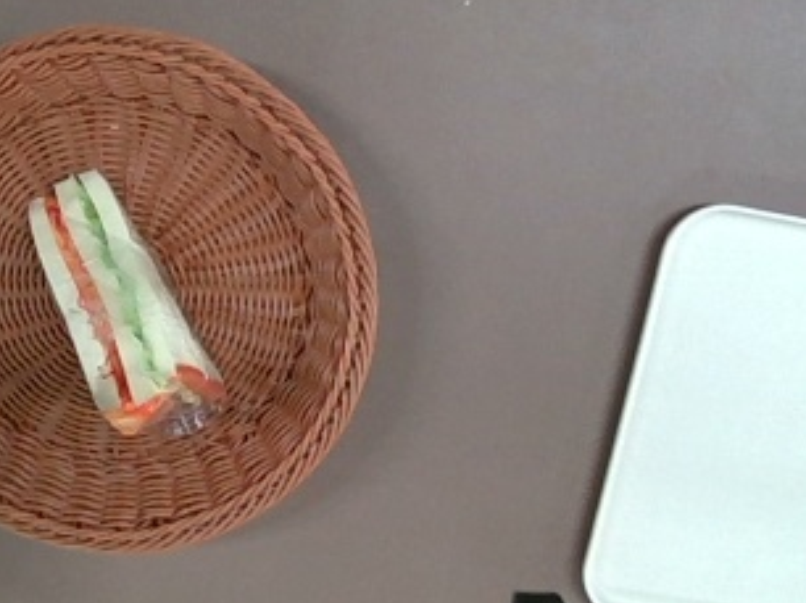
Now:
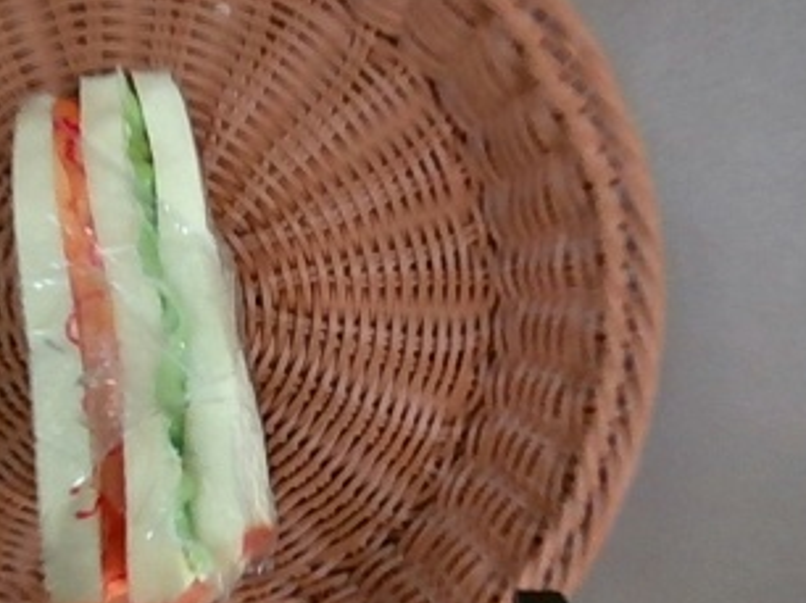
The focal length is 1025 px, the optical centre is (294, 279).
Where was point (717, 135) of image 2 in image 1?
[392, 113]
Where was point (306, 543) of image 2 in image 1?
[244, 390]
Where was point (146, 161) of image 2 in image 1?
[95, 216]
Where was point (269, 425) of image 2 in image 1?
[203, 330]
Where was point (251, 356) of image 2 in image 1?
[180, 297]
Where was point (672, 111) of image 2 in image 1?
[365, 108]
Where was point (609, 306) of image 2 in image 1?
[336, 220]
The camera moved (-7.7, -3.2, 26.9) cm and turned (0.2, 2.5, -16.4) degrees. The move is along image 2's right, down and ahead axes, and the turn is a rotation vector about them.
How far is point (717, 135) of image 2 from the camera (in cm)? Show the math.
Match in image 1: (392, 113)
Lens distortion: small
With the camera's turn undone = (392, 113) rotated by (-0.2, -2.5, 16.4) degrees = (390, 145)
Parallax in x = 390 - 717 = -327 px
Pixels from centre = 390 - 294 = 96 px
Depth = (focal length * move right - pixels from centre * move ahead) / parallax = (1025 * (-7.7) - 96 * 26.9) / (-327) = (-7892.5 - 2582.4) / (-327) = -10474.9 / (-327) = 32.0 cm
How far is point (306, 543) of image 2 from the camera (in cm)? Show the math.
Match in image 1: (244, 390)
Lens distortion: small
With the camera's turn undone = (244, 390) rotated by (-0.2, -2.5, 16.4) degrees = (170, 369)
Parallax in y = 369 - 543 = -174 px
Pixels from centre = 369 - 279 = 90 px
Depth = (focal length * move down - pixels from centre * move ahead) / parallax = (1025 * (-3.2) - 90 * 26.9) / (-174) = (-3280 - 2421) / (-174) = -5701 / (-174) = 32.8 cm
